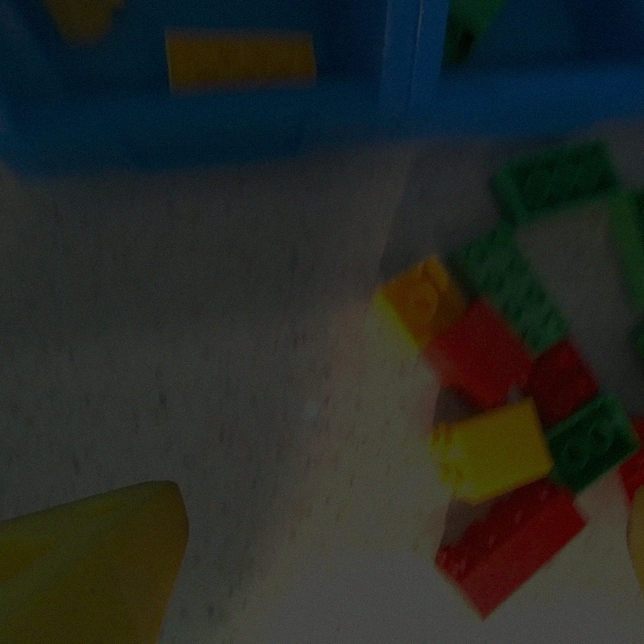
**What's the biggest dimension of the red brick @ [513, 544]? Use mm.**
62mm

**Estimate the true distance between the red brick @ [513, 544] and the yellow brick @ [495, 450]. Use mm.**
39mm

